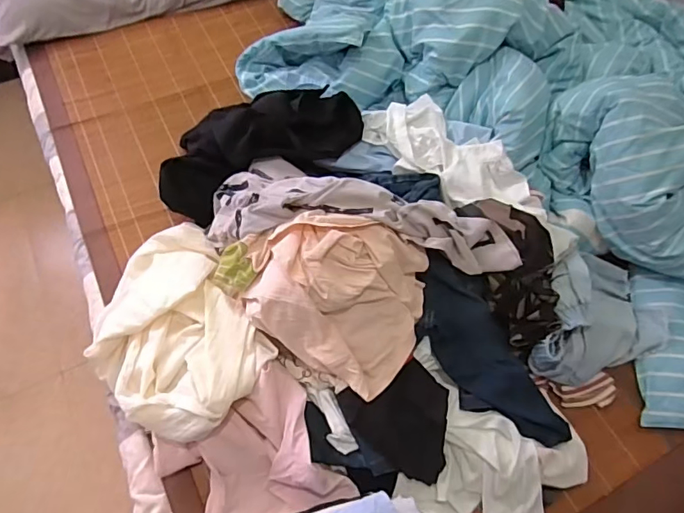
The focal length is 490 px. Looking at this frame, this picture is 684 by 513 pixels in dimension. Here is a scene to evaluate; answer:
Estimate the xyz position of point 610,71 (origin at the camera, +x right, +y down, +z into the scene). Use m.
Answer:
(0.545, -0.375, 0.995)

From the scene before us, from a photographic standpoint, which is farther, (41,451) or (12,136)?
(12,136)

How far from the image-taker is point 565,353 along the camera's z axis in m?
0.80

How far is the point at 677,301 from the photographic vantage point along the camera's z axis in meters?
0.88

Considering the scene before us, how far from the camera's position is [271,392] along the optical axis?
0.72 metres

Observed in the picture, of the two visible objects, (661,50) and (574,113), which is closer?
(574,113)

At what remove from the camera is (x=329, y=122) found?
93.1 cm

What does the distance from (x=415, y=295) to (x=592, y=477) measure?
406 mm

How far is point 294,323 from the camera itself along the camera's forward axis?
711mm

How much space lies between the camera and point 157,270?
0.84 metres

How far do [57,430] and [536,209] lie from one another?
1178mm

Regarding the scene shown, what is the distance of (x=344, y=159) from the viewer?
37.94 inches

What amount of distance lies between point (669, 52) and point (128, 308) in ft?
3.97

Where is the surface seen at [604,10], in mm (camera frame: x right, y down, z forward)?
(605, -566, 1131)

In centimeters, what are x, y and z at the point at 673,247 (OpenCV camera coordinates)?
(56.6, -1.5, 83.7)

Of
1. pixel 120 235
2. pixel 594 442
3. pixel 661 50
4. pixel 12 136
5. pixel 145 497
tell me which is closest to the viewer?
pixel 145 497

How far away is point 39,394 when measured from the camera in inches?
47.34

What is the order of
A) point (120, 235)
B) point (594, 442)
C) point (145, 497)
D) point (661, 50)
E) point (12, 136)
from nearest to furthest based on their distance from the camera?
point (145, 497)
point (594, 442)
point (120, 235)
point (661, 50)
point (12, 136)

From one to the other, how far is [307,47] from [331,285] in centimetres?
55.8

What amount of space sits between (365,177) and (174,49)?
2.138 ft

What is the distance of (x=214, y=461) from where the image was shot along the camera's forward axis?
0.72m

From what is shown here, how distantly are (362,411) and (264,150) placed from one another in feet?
1.66

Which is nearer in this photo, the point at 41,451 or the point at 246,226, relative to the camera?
the point at 246,226
